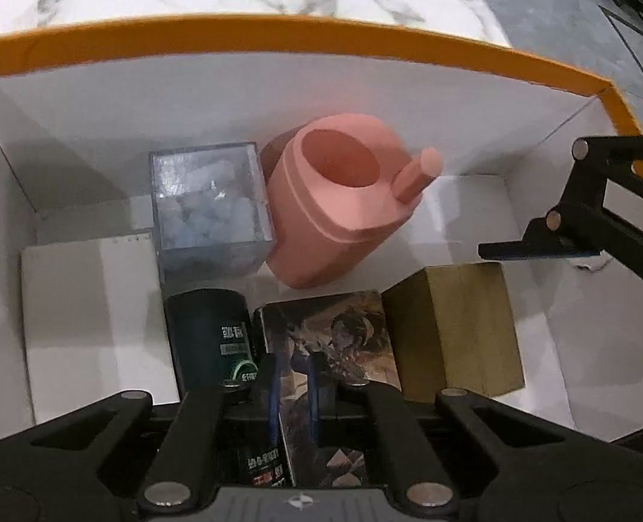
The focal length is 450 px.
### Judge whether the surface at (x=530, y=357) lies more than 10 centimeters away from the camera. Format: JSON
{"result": true}

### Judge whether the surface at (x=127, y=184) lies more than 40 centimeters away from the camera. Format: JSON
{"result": false}

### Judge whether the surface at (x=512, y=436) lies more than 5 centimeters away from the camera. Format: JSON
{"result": true}

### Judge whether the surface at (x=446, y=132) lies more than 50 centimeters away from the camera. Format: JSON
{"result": false}

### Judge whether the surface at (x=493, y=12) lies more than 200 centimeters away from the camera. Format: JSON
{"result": false}

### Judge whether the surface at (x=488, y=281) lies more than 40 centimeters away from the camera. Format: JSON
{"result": false}

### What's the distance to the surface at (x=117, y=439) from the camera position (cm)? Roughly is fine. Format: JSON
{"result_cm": 8}

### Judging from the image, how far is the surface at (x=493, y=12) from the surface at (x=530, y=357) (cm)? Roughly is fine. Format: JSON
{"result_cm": 132}

